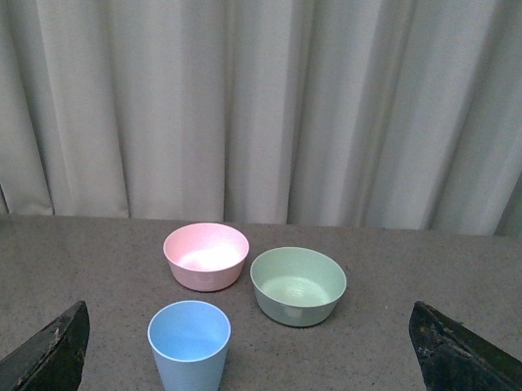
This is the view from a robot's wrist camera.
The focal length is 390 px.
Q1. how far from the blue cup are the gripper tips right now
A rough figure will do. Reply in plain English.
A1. It's 33 centimeters.

